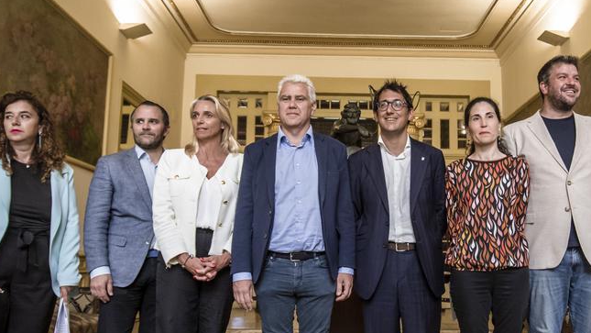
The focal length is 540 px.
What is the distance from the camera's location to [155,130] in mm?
2779

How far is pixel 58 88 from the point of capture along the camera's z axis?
577 centimetres

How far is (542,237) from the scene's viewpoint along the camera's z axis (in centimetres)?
232

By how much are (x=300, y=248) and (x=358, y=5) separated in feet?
21.8

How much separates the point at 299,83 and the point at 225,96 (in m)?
8.08

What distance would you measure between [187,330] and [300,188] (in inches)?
32.3

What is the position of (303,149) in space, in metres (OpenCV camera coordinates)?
(0.04, -0.08, 2.51)

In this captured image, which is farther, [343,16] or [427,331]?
[343,16]

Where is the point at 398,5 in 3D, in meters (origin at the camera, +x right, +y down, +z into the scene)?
(1.59, -2.46, 8.23)

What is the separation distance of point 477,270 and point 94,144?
5435 millimetres

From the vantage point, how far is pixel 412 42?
9652 millimetres

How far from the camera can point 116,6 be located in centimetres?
726

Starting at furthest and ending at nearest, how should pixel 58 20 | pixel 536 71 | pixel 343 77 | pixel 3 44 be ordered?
pixel 343 77
pixel 536 71
pixel 58 20
pixel 3 44

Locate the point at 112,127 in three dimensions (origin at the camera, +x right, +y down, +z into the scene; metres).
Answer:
(-2.29, -0.49, 7.10)

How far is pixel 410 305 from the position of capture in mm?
2351

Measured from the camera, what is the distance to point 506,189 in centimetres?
229

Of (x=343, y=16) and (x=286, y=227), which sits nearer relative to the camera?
(x=286, y=227)

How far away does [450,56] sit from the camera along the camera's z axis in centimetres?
992

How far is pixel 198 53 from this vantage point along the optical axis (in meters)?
10.4

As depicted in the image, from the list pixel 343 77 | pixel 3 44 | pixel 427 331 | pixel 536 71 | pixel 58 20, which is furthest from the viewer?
pixel 343 77

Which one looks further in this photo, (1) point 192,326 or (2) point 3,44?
(2) point 3,44

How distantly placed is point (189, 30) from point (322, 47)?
236 cm

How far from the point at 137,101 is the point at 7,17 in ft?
10.6
